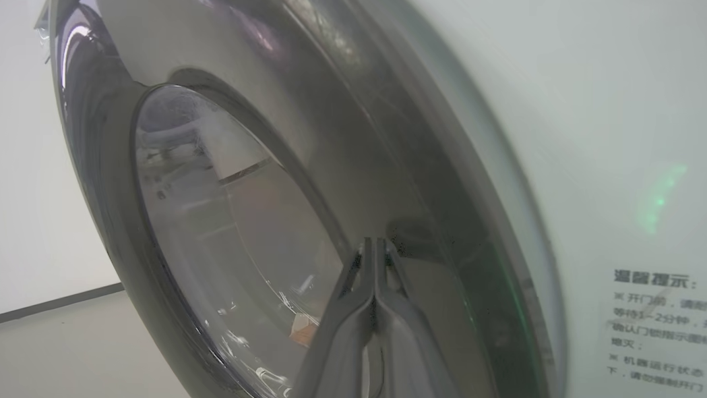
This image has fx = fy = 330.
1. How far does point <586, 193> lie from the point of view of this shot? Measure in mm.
95 mm.
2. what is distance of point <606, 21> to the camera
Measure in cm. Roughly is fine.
8 cm.
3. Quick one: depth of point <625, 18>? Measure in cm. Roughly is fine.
8 cm.
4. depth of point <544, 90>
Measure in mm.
94 mm.
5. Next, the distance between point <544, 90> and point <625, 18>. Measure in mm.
25 mm.
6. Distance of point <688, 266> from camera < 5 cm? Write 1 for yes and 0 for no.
0
